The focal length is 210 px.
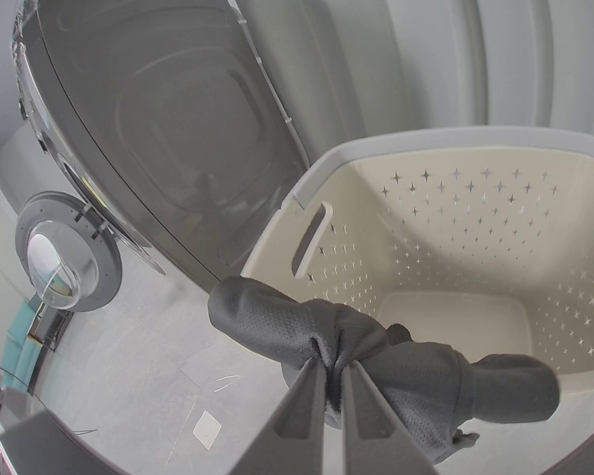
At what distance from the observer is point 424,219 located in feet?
0.934

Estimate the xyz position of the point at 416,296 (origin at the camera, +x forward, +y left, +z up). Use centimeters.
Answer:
(41.1, -26.7, -13.2)

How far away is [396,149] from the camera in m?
0.238

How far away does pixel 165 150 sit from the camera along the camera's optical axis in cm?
26.8

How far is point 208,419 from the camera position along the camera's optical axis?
1.363 feet

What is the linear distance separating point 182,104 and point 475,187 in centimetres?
43.6

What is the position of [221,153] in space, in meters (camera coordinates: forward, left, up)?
(0.341, 0.131, 0.142)

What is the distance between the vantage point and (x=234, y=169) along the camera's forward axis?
36.5 cm

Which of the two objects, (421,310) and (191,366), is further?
(191,366)

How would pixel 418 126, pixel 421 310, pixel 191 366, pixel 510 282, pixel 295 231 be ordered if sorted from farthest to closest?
1. pixel 191 366
2. pixel 418 126
3. pixel 421 310
4. pixel 510 282
5. pixel 295 231

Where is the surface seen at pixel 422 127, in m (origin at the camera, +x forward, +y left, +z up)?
(0.473, -0.334, 0.311)

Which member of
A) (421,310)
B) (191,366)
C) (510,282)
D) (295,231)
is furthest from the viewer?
(191,366)

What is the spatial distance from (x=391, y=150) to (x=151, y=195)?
0.326 meters

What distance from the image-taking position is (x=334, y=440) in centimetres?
28.4

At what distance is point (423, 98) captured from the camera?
0.416 m

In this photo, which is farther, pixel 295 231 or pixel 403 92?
pixel 403 92

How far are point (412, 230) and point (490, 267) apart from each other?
0.555ft

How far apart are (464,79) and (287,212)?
493 mm

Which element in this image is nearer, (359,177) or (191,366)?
(359,177)

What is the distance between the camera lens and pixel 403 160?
0.792 ft

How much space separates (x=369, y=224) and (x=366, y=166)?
0.314ft

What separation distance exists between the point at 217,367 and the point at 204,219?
44.2 cm

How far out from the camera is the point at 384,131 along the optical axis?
497 millimetres
